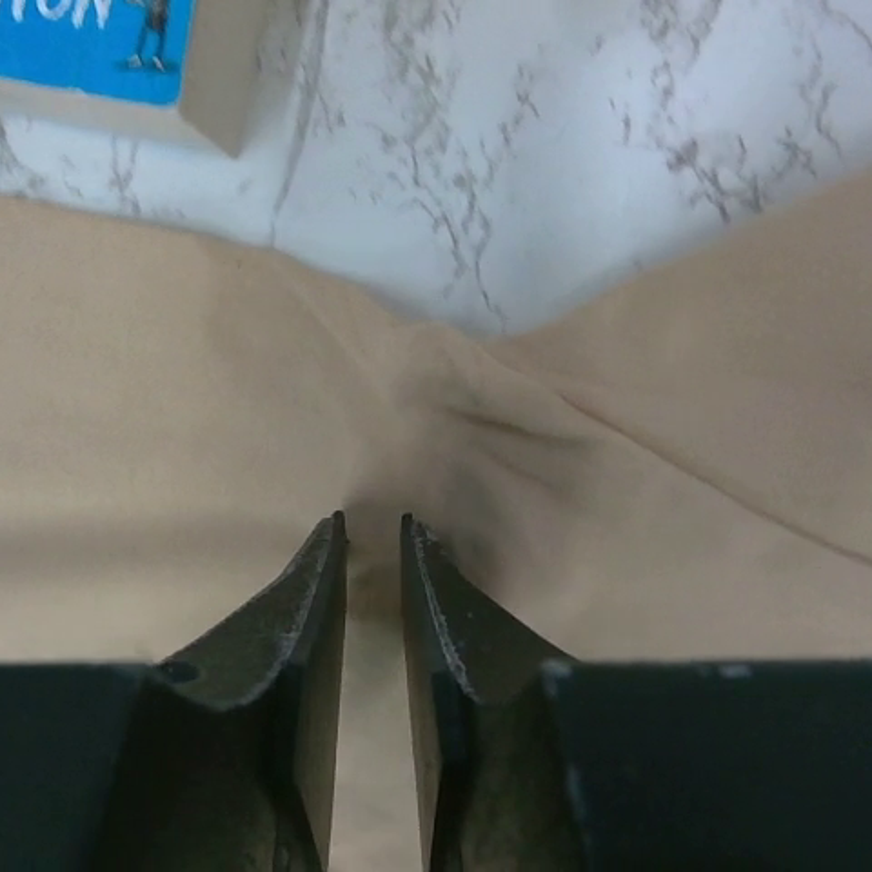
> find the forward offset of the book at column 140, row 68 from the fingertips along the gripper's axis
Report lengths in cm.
4.8 centimeters more.
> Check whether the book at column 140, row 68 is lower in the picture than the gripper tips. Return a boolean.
False.
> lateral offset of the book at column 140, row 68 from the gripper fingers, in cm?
Roughly 4.0 centimeters left for the book at column 140, row 68.
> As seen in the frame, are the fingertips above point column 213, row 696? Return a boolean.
True.
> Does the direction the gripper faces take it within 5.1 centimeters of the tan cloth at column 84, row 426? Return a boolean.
false
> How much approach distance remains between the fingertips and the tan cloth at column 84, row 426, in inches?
I'd say 1.0 inches.
